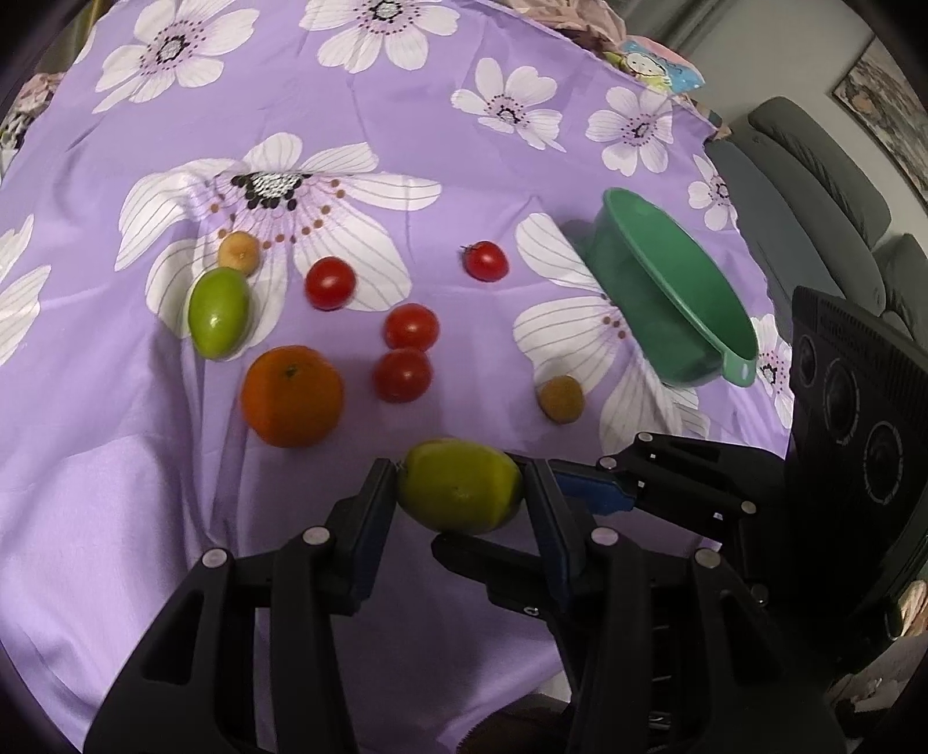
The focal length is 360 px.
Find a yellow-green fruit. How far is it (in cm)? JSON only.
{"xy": [460, 486], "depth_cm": 10.6}
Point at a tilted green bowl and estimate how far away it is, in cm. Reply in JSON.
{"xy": [675, 302], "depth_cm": 20.2}
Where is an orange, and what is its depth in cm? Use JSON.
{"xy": [291, 396], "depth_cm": 11.7}
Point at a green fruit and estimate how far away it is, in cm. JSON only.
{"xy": [218, 313], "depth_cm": 12.7}
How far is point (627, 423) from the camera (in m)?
0.214
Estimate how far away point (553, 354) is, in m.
0.233
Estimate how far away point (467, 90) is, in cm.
45.4
